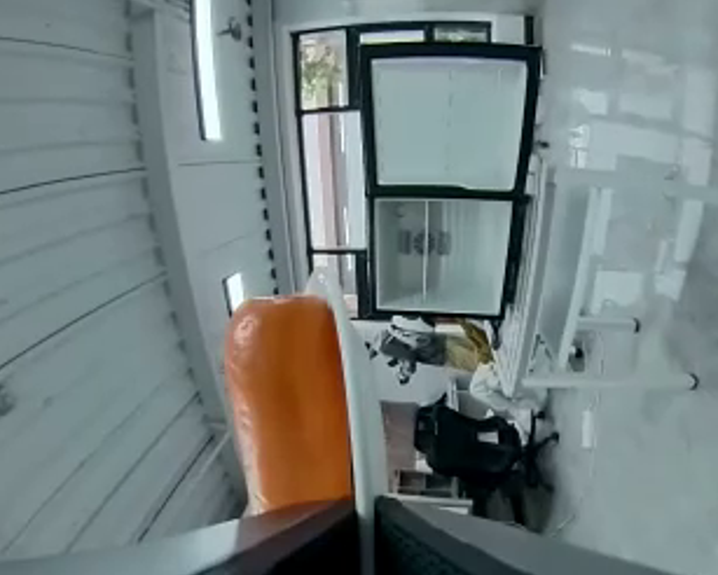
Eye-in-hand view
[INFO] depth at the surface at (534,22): 3.03 meters
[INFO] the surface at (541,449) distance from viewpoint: 2.61 meters
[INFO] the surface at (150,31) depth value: 1.86 meters
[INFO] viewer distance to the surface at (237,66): 3.31 meters
